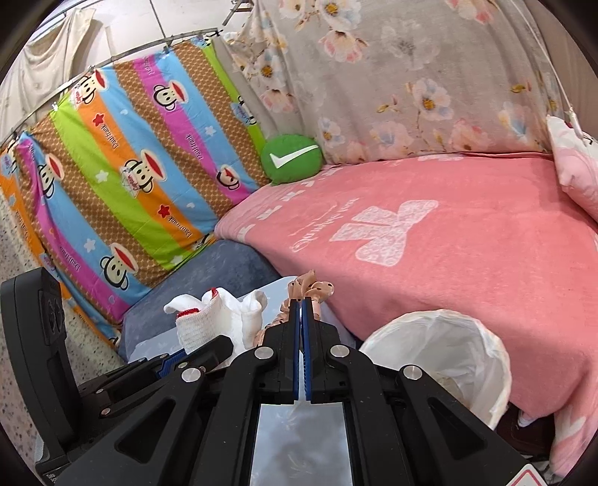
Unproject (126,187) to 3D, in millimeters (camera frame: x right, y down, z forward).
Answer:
(-798, -296, 812)

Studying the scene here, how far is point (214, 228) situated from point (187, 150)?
448 mm

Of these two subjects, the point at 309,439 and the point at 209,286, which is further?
the point at 209,286

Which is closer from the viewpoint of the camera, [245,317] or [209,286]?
[245,317]

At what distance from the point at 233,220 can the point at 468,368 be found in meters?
1.103

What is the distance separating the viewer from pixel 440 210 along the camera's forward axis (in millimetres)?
495

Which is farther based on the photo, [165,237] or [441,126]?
[165,237]

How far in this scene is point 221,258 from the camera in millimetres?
968

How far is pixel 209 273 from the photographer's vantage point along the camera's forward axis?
90.3 centimetres

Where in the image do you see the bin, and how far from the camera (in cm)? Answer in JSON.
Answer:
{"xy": [441, 359], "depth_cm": 36.0}

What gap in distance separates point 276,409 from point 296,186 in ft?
3.349

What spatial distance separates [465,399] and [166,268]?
4.167 feet

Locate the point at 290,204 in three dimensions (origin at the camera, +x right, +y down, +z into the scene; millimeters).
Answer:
(-41, -197, 963)

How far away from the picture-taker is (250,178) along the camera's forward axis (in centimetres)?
127.2

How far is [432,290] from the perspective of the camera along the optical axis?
34.1 centimetres

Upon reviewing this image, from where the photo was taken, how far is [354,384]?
2.47 inches

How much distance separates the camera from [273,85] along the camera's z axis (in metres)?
1.006

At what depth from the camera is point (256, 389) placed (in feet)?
0.210
